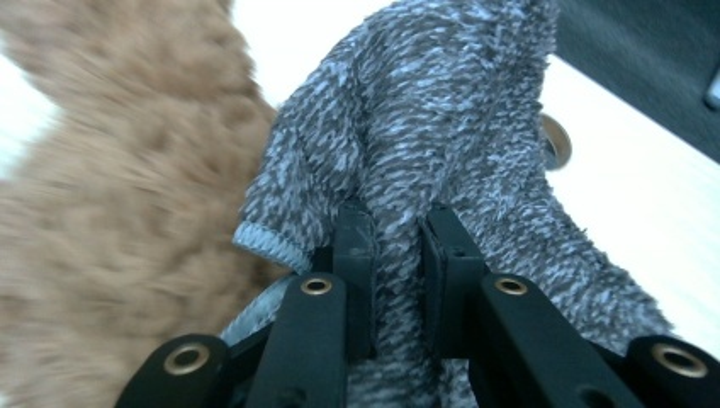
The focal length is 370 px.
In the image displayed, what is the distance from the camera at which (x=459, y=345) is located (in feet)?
0.255

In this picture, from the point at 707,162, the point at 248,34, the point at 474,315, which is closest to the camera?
the point at 474,315

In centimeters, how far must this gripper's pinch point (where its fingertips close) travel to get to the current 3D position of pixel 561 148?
21.9

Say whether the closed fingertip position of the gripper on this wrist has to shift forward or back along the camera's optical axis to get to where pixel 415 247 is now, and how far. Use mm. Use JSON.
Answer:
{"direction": "back", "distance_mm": 24}

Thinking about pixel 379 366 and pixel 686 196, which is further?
pixel 686 196

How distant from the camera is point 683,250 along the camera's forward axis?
26.2 centimetres

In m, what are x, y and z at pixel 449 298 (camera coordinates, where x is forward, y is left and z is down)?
(0.075, -0.018, 0.019)

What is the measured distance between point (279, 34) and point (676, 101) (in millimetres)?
1544

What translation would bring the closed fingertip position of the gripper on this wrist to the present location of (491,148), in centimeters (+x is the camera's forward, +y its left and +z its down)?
(1.6, -3.7, -2.6)

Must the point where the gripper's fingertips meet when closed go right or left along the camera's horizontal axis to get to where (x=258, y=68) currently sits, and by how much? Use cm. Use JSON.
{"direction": "left", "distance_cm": 7.6}

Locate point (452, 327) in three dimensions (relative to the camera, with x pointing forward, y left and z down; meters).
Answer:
(0.077, -0.019, 0.026)

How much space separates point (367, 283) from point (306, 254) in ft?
0.080

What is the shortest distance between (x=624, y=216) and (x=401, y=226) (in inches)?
9.81

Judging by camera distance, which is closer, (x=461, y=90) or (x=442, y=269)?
(x=442, y=269)

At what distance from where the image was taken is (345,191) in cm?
9.7

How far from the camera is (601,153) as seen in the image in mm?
279

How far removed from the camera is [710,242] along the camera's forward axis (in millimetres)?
269

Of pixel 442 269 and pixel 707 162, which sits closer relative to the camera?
pixel 442 269

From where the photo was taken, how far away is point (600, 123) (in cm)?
28.9

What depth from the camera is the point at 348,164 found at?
0.096 m

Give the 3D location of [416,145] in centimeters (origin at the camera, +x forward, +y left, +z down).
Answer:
(9.3, -1.4, -1.5)

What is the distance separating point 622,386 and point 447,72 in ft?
0.252

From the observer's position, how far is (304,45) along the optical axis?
26.1 cm

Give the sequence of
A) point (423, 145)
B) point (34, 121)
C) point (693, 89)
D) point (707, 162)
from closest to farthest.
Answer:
point (423, 145) → point (34, 121) → point (707, 162) → point (693, 89)

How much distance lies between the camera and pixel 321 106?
0.094 meters

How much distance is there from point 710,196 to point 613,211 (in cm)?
9.4
